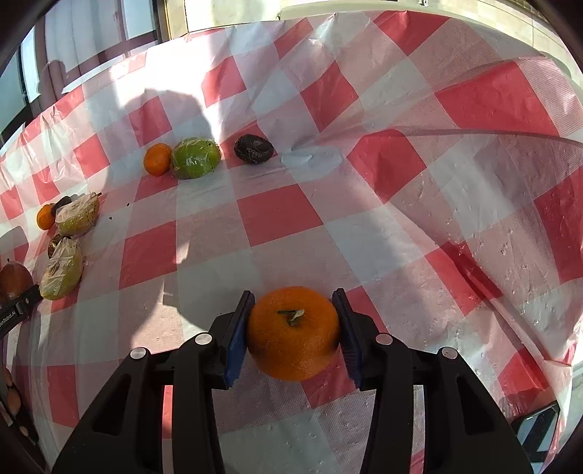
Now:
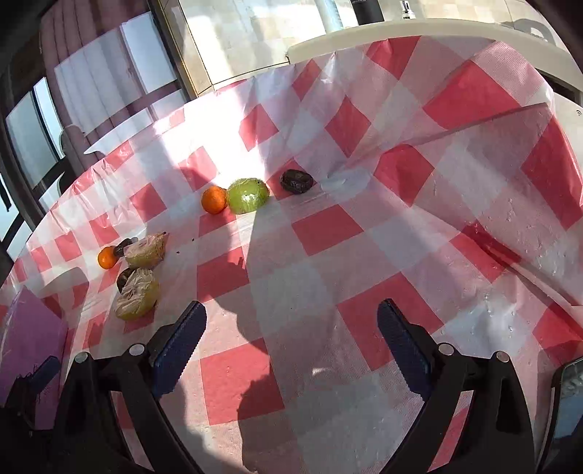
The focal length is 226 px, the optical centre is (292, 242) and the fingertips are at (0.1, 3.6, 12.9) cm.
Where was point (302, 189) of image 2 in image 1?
[258, 159]
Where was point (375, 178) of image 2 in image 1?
[347, 162]
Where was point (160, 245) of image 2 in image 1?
[92, 210]
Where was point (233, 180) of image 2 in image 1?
[182, 139]
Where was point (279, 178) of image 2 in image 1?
[233, 143]
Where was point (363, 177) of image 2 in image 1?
[334, 158]
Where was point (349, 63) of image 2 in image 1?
[349, 27]
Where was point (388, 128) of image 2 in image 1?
[379, 108]
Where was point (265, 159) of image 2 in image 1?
[223, 119]
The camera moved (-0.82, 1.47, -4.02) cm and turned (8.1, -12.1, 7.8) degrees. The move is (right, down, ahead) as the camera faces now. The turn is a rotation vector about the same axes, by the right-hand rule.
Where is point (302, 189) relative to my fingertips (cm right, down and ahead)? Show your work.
Match in image 1: (258, 159)
Lens distortion: small
Without the rotation = (258, 159) rotated by (-8.1, 12.1, -7.8) degrees = (298, 196)
Parallax in y = 196 - 189 = 7 px, too small to triangulate
Depth by eye: about 26.6 cm
Right of the camera: about 1.2 cm
Down from the camera: about -6.4 cm
Offset = (right, down, depth) - fingertips = (1.2, -6.4, 26.6) - (0.1, 3.6, 12.9) = (1.1, -10.0, 13.7) cm
If I closed now, would that point be between the fingertips? no
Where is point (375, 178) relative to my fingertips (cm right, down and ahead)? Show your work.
Match in image 1: (347, 162)
Lens distortion: too large to triangulate
Depth by eye: about 22.4 cm
Right of the camera: about 8.8 cm
Down from the camera: about -6.9 cm
Offset = (right, down, depth) - fingertips = (8.8, -6.9, 22.4) - (0.1, 3.6, 12.9) = (8.7, -10.5, 9.5) cm
If I closed now, would that point be between the fingertips? no
